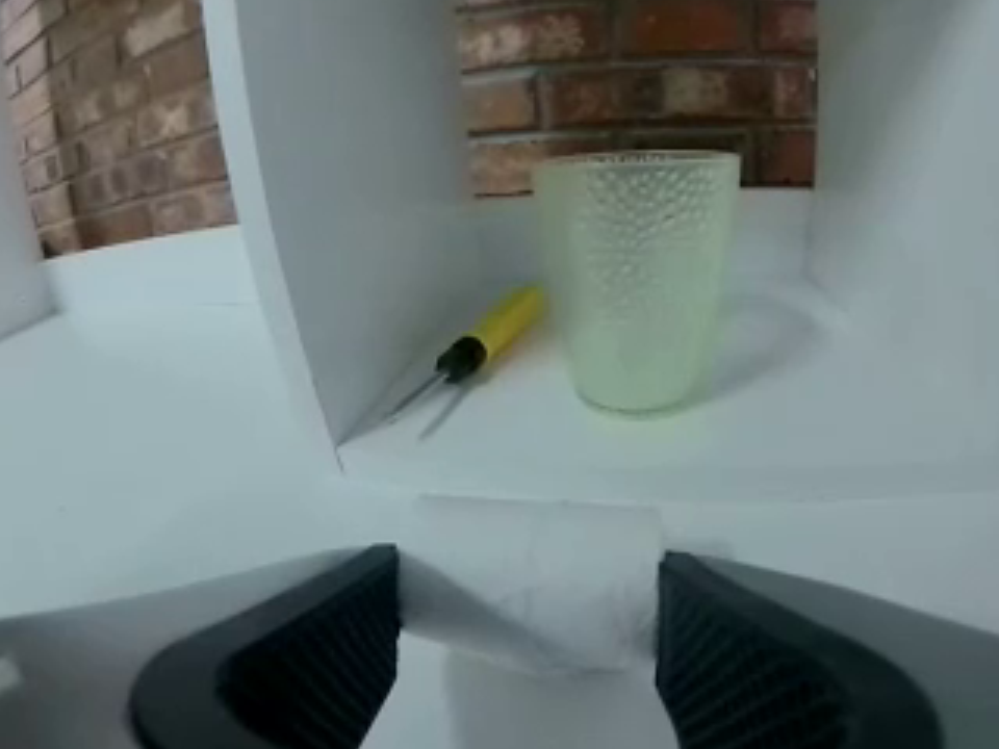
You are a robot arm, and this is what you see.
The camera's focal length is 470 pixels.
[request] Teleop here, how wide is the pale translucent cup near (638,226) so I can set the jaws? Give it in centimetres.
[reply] 6.6 cm
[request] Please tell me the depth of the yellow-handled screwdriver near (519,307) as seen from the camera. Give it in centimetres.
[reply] 27.9 cm
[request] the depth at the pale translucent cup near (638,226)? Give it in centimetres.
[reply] 15.5 cm
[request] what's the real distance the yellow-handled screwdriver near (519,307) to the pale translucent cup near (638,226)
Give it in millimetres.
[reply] 133 mm
